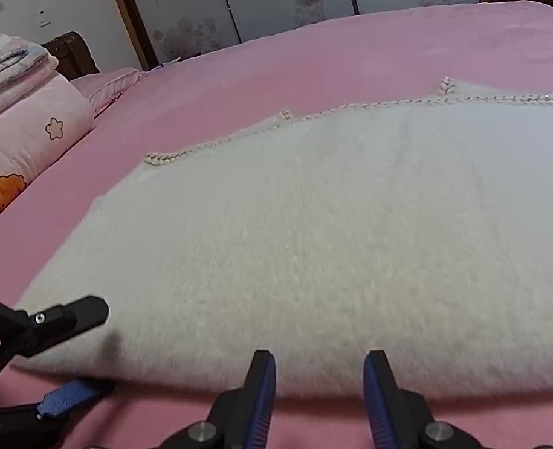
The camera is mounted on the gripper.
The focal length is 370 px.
- Would you say pixel column 71, row 264 is behind pixel column 82, row 51, depth-wise, from the camera's view? Yes or no?
- No
- Please tell me the depth of pixel column 37, row 316 as seen from the camera. Measure in millimeters. Answer in a sentence.
- The camera is 147 mm from pixel column 37, row 316.
- Tell me the depth offset from pixel column 383, row 429 to pixel column 389, row 209. Measure in millimeters. Answer in a sentence.
- It's 113 mm deeper.
